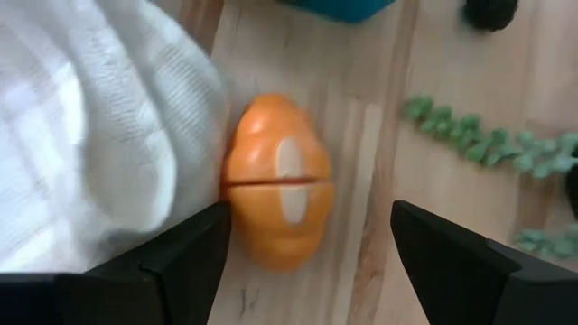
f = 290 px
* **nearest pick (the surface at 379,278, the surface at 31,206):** The surface at 31,206
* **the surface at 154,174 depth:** 82 mm
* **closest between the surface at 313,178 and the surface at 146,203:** The surface at 146,203
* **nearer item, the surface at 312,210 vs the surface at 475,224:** The surface at 312,210
